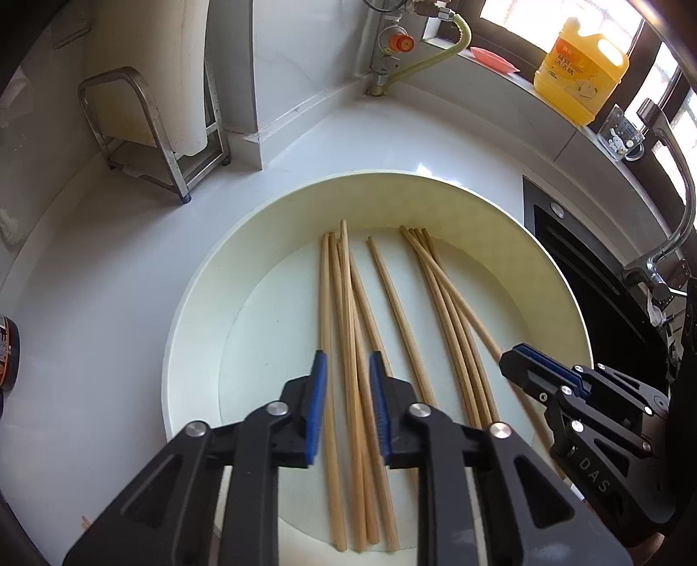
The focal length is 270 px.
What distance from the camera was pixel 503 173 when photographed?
354 millimetres

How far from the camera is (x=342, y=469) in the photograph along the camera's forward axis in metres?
0.143

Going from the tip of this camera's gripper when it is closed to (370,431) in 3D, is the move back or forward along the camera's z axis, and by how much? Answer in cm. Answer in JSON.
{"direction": "forward", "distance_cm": 2.5}

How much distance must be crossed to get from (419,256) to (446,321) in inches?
2.34

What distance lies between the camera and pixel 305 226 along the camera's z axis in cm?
19.0

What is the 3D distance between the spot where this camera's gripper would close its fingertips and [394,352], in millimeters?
62

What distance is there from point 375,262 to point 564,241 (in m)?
0.396

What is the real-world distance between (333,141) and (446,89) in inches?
10.13

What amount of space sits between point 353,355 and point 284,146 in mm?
264

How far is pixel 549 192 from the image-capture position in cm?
36.9

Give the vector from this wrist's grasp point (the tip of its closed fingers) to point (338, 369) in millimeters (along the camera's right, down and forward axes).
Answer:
(-6, 17, 40)

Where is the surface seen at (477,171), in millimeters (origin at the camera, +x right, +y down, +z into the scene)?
(195, -181, 338)

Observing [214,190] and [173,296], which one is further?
[214,190]

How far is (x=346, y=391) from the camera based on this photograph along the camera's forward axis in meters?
0.165

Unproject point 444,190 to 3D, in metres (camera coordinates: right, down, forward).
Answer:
(0.076, -0.080, 0.190)

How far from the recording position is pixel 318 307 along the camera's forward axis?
188 mm

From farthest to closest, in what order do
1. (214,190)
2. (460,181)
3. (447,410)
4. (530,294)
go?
(460,181) → (214,190) → (530,294) → (447,410)

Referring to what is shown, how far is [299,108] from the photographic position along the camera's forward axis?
278mm

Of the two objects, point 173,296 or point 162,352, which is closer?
point 162,352

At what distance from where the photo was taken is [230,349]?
16.7 cm

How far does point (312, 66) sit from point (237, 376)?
1.159 ft

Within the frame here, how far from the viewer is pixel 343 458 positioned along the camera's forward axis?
14.7 cm

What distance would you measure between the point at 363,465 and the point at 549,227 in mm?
455

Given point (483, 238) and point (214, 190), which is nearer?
point (483, 238)

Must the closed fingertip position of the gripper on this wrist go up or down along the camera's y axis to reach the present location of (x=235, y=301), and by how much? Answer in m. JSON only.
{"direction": "up", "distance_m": 0.028}

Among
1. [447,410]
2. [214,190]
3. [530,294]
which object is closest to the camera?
[447,410]

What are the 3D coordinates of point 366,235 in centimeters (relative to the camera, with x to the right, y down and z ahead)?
(1.5, -4.6, 21.7)
